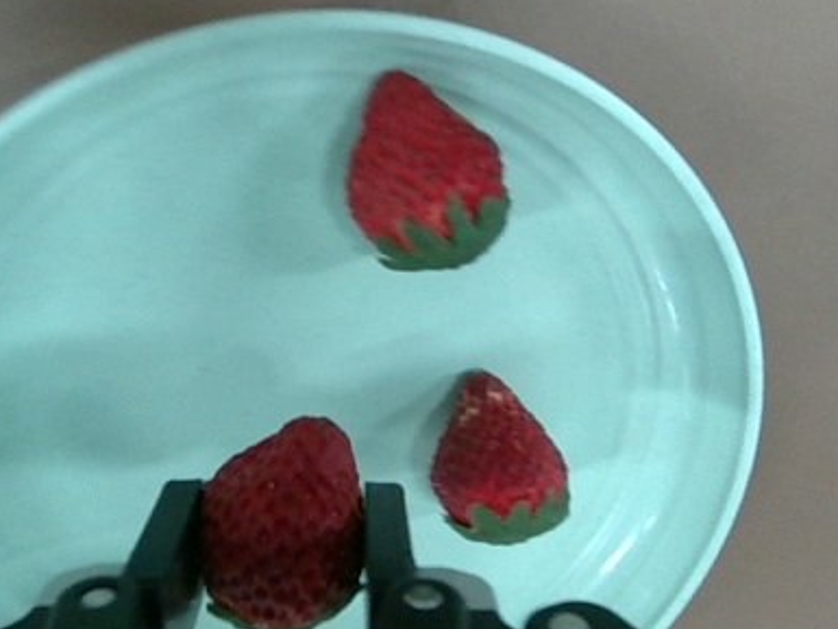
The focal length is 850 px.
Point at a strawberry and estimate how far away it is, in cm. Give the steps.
Pixel: (425, 190)
Edges: (428, 85), (428, 268)
Apparent size = 268 - 85 = 183 px
Physical size: about 3.6 cm
Depth = focal length * physical size / apparent size = 850 * 3.6 / 183 = 16.7 cm
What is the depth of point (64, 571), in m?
0.199
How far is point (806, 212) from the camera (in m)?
0.203
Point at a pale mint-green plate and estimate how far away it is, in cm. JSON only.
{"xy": [136, 279], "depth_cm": 18.1}
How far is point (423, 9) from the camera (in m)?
0.176
